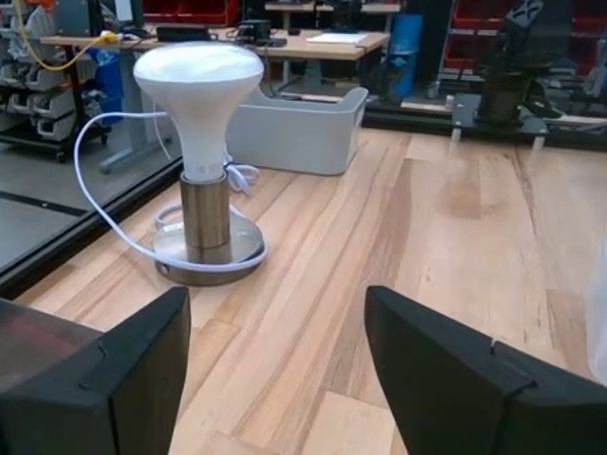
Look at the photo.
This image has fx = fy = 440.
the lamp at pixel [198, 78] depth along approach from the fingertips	0.213 m
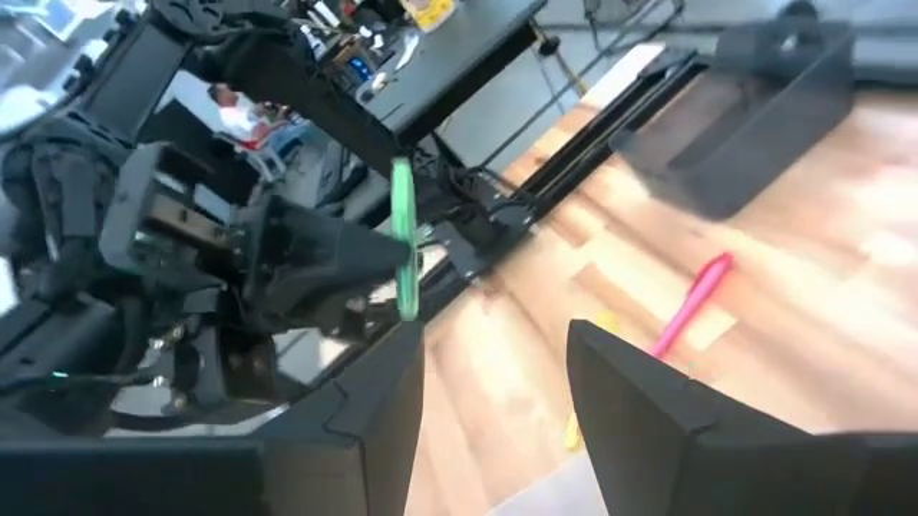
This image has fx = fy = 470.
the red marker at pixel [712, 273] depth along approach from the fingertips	0.292 m
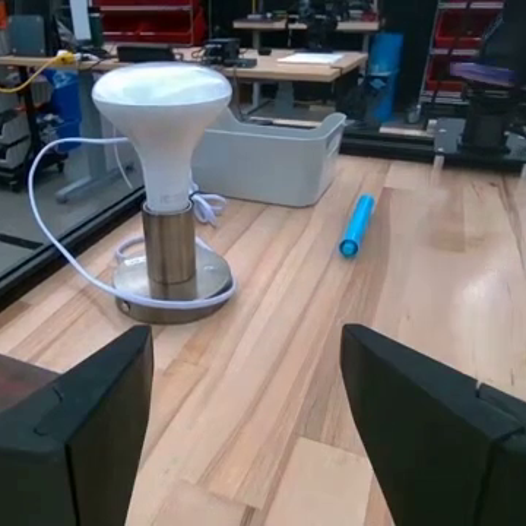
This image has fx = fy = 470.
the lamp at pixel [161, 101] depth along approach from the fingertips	0.212 m
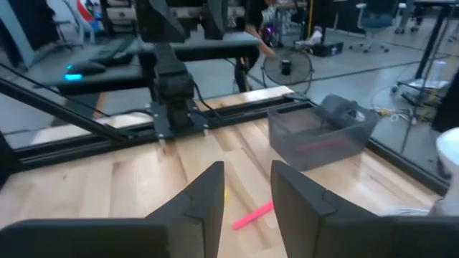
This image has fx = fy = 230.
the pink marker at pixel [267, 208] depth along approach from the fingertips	0.209 m
